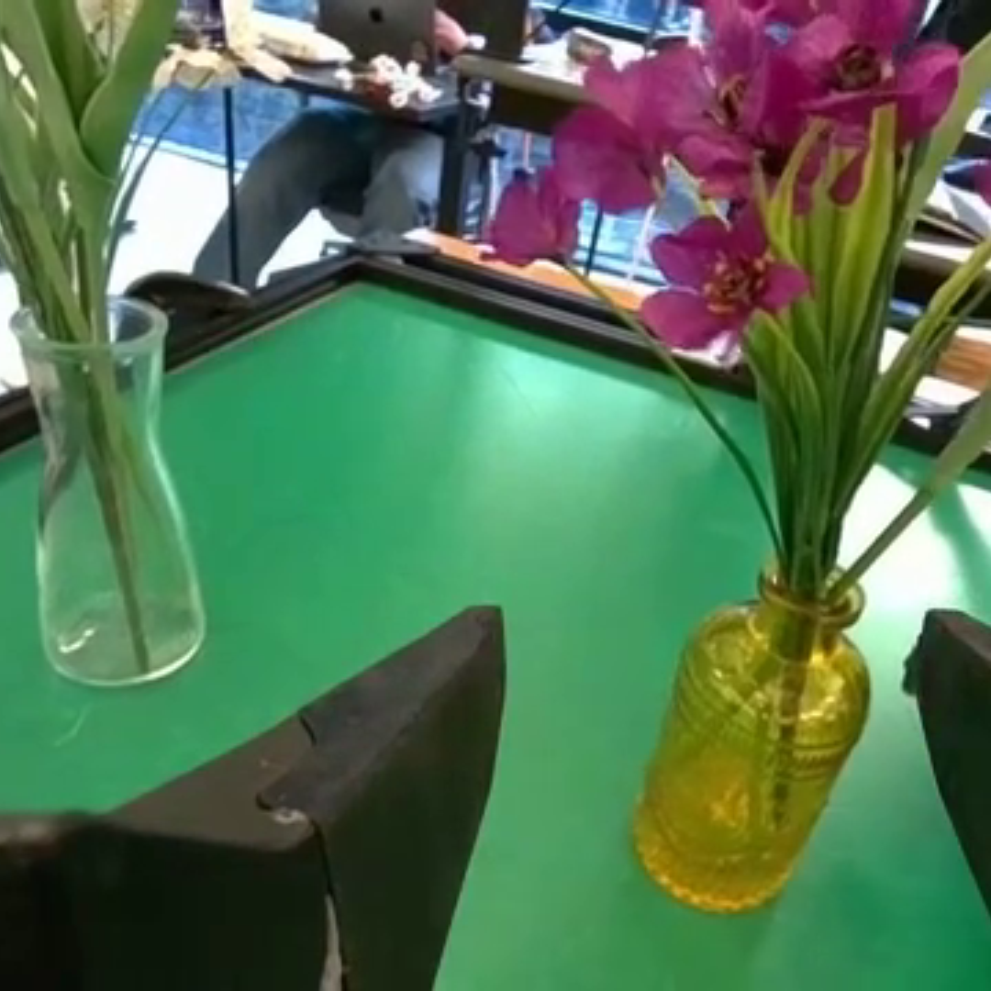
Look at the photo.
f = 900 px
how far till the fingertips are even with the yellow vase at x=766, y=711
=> ~135 millimetres.
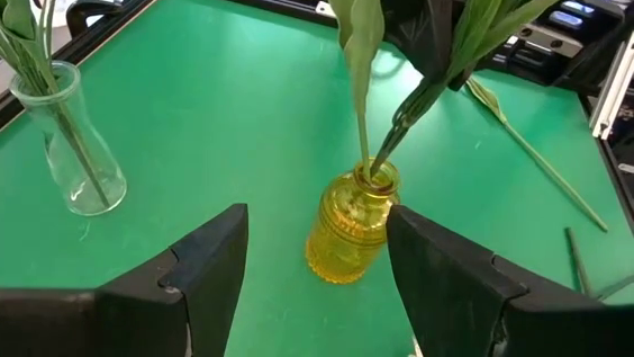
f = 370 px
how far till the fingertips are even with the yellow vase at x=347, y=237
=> ~137 millimetres.
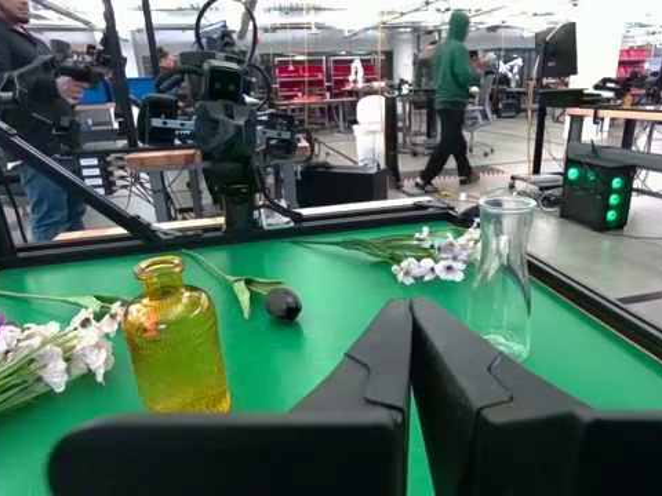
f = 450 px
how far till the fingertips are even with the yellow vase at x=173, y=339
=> ~179 millimetres.
